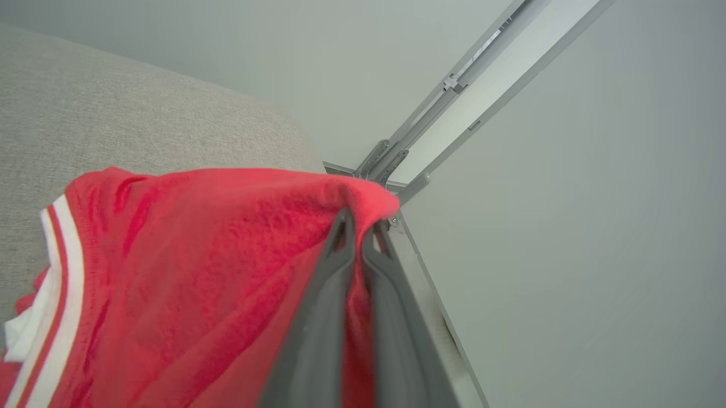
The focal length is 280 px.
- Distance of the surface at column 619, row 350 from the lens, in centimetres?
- Its depth is about 49.2cm.
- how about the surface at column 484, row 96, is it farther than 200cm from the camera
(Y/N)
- N.
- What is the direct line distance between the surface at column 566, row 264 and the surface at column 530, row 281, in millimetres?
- Around 83mm.
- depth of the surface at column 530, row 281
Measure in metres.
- Estimated at 0.629m.
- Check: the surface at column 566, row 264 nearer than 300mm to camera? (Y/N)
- N.
